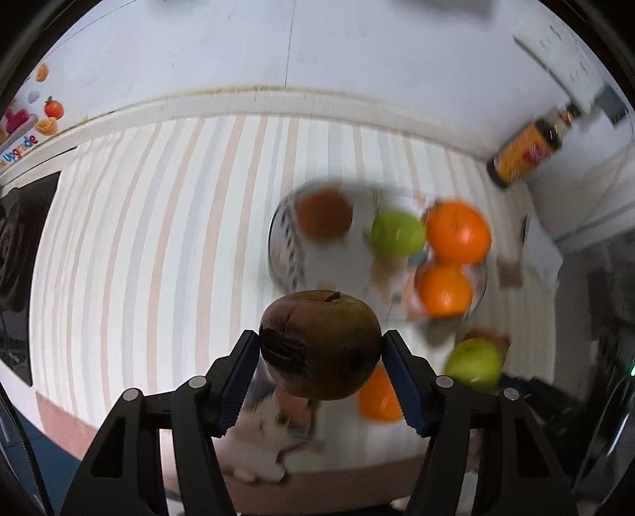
Side to side, the width of the brown pear near x=320, y=339 is about 6 cm.
The z-distance from the camera to the brown pear near x=320, y=339 is 10 cm.
